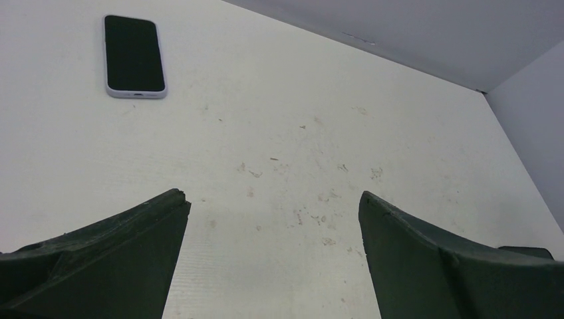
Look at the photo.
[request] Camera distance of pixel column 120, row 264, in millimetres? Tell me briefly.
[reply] Measured from the camera, pixel column 120, row 264 is 88mm away.
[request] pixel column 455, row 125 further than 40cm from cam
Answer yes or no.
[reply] yes
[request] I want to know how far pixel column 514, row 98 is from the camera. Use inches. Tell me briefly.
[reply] Pixel column 514, row 98 appears at a camera distance of 32.9in.
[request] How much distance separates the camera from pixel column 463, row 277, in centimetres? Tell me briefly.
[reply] Along the camera's viewing axis, pixel column 463, row 277 is 6.0cm out.
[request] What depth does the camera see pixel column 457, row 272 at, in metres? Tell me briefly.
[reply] From the lens, pixel column 457, row 272 is about 0.063m away.
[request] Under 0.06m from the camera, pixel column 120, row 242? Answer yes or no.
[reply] no
